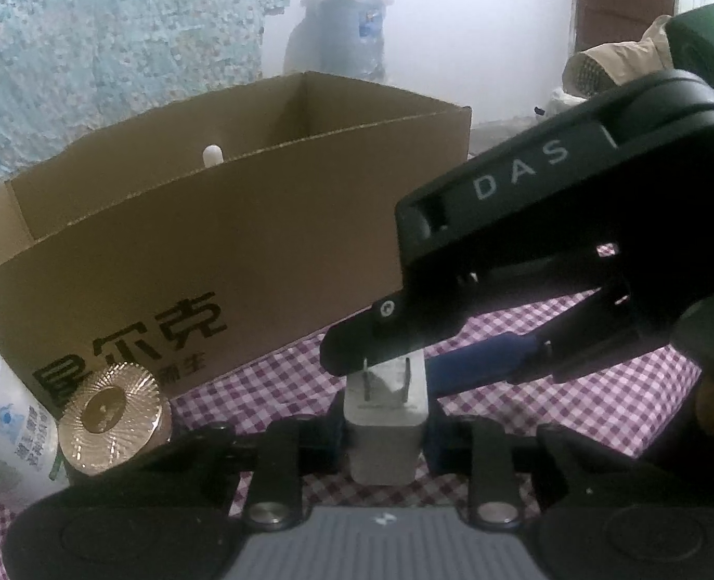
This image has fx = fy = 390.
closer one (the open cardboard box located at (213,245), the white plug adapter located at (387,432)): the white plug adapter
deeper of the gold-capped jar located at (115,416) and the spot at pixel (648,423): the spot at pixel (648,423)
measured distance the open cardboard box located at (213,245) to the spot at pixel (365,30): 55.2 inches
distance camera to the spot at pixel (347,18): 46.1 inches
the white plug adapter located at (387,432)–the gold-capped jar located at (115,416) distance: 4.8 inches
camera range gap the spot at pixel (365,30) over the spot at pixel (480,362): 41.8 inches
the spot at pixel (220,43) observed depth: 45.7 inches
